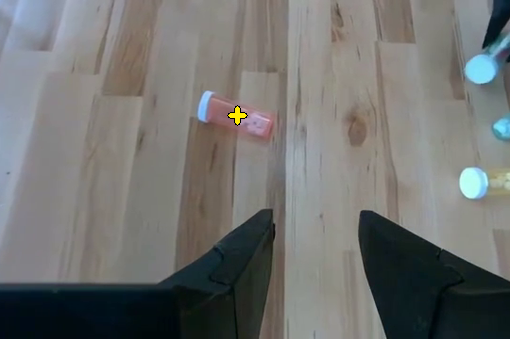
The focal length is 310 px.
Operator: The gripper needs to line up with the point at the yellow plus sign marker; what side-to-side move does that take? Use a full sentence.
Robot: Relative to the jaws, the side-to-side position of the point at the yellow plus sign marker is 0.060 m to the left.
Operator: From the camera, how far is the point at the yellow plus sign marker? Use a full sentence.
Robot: From the lens, the point at the yellow plus sign marker is about 0.266 m away.
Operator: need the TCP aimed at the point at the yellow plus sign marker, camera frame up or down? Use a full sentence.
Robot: In the wrist camera frame, the gripper points at the point at the yellow plus sign marker by going up.
